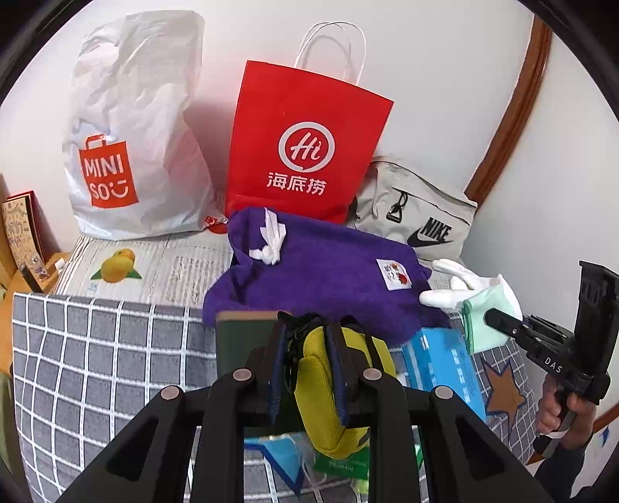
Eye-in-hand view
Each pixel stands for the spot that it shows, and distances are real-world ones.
point (317, 150) to point (267, 77) dist - 0.137 meters.
camera range gap point (227, 143) over point (221, 272) - 0.065 meters.
point (117, 371) vs point (267, 77) closest - Point (117, 371).
point (317, 150) camera distance - 0.330 meters.
point (257, 450) vs point (276, 208) closest - Point (257, 450).
point (117, 371)–point (276, 208) distance - 0.346 meters.
